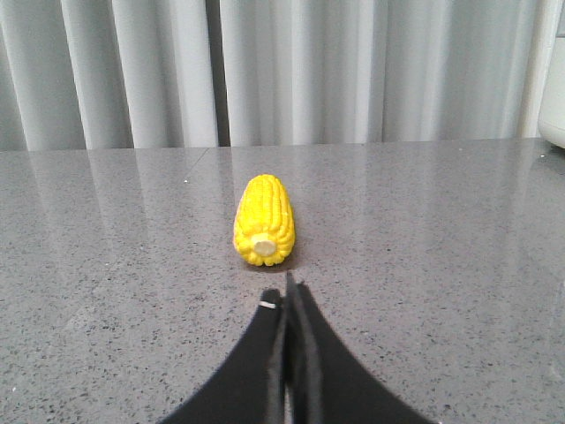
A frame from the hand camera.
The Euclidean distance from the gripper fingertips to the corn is 226 mm.
